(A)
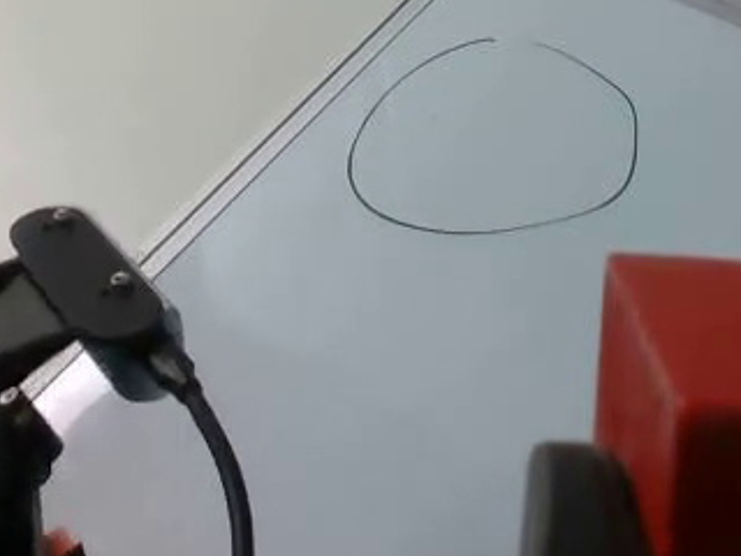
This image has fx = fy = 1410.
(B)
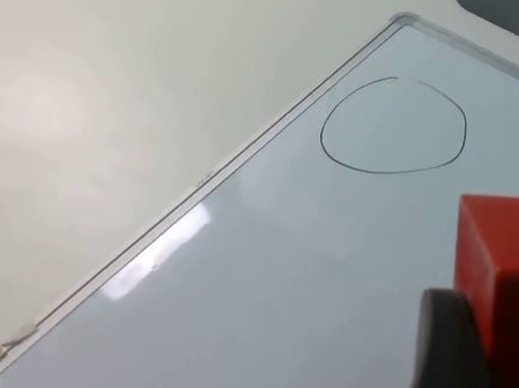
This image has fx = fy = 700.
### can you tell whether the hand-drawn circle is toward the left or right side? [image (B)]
right

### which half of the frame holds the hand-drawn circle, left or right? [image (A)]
right

